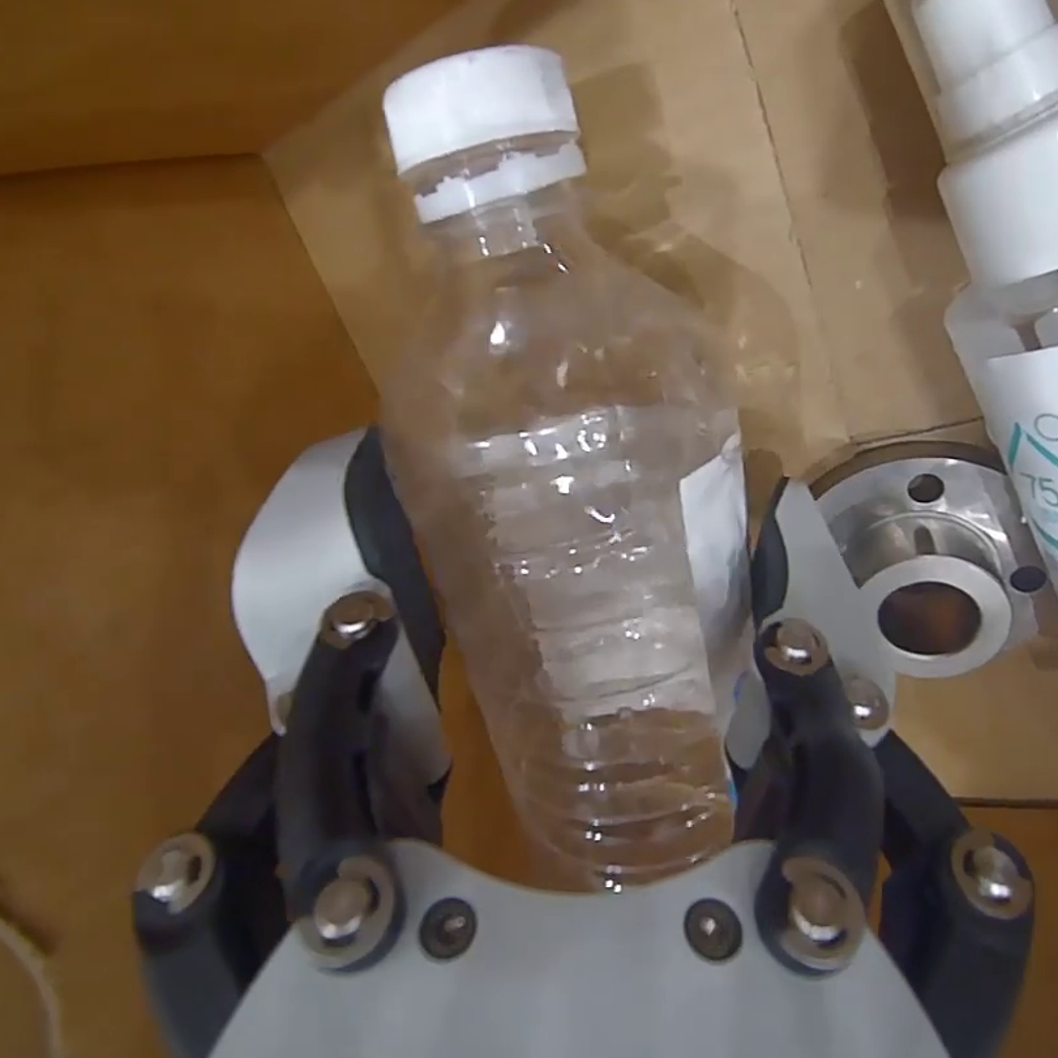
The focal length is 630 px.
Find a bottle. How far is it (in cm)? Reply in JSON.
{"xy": [561, 418], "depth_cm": 9.7}
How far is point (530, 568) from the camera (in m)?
0.106
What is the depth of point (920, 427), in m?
0.126
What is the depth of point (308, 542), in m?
0.093
